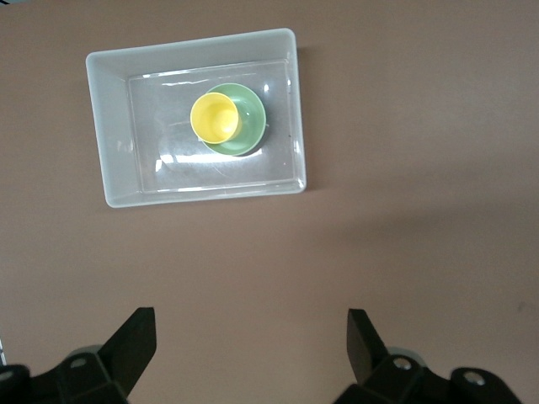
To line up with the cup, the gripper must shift left.
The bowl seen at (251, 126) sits 0.42 metres from the gripper's fingertips.
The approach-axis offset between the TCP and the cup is 0.37 metres.
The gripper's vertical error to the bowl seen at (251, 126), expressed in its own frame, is 0.16 metres up.
